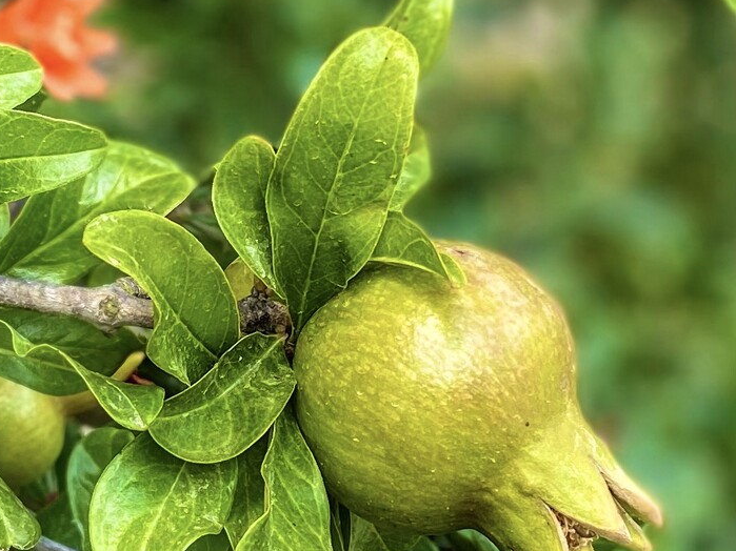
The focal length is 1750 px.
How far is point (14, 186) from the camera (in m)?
0.310
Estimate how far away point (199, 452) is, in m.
0.308
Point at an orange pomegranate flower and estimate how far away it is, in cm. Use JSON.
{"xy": [53, 29], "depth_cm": 47.1}
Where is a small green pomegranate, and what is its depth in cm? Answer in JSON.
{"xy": [465, 421], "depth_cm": 30.3}
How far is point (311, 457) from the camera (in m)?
0.316
